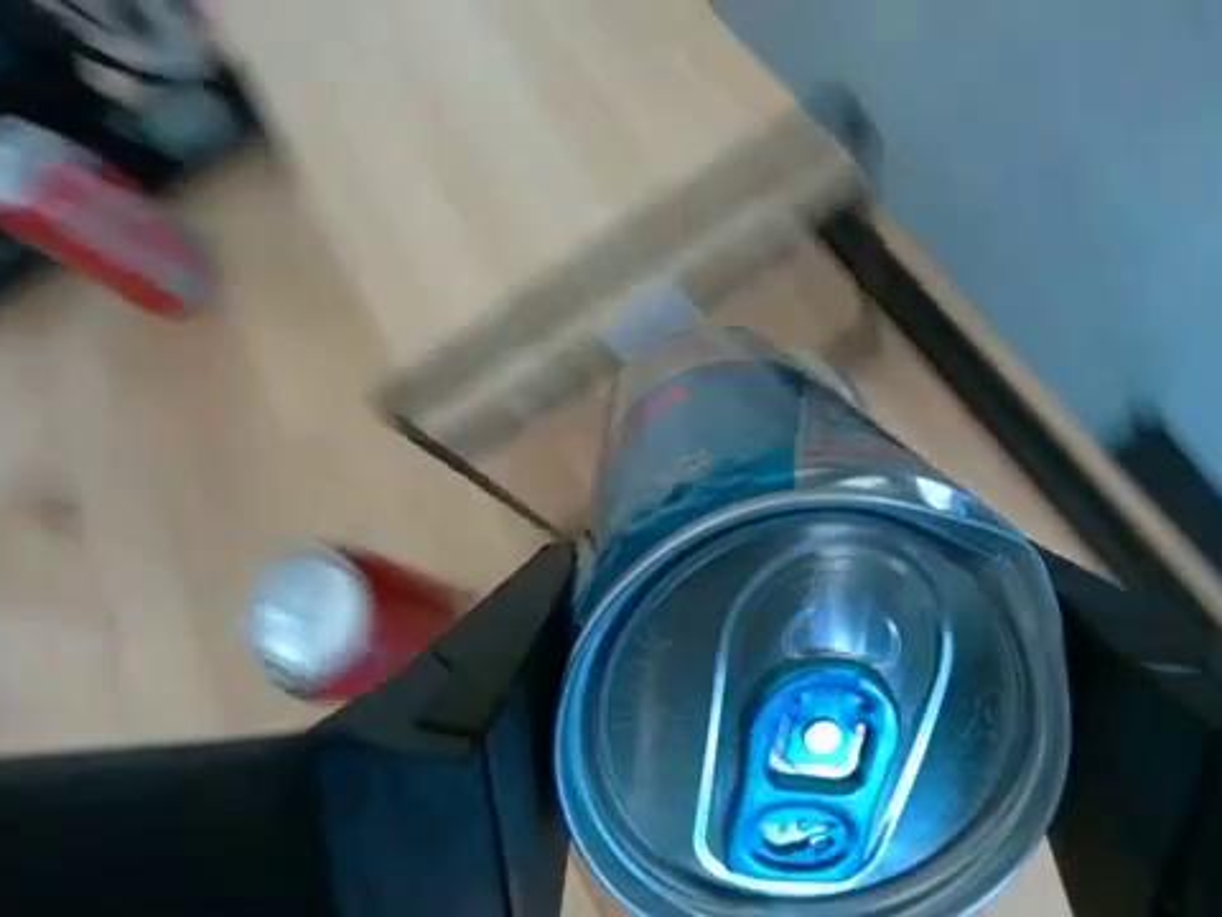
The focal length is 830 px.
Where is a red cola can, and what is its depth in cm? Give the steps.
Position in the image: (64, 202)
Opposite edges: (65, 263), (116, 169)
Apparent size = √((116 - 65)² + (263 - 169)²) = 107 px
Physical size ≈ 6.5 cm
Depth = focal length · physical size / apparent size = 830 · 6.5 / 107 = 50.4 cm
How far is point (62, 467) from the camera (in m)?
0.554
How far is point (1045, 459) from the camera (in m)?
0.418
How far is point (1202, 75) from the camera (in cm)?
129.5
